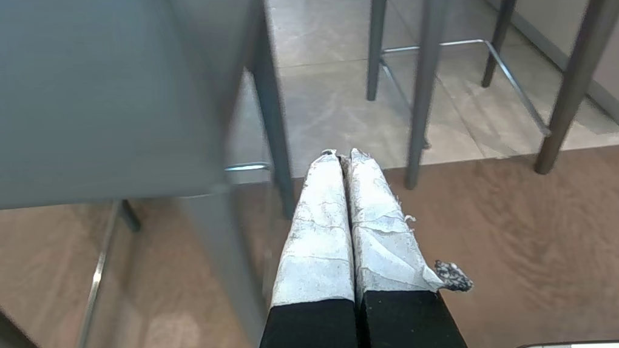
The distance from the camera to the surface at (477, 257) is 87.3 centimeters.
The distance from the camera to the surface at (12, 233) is 100.2 centimeters.
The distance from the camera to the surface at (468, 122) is 120.8 centimeters.
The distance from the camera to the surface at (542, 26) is 137.5 centimeters.
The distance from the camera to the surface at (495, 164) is 107.4 centimeters.
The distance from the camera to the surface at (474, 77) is 137.5 centimeters.
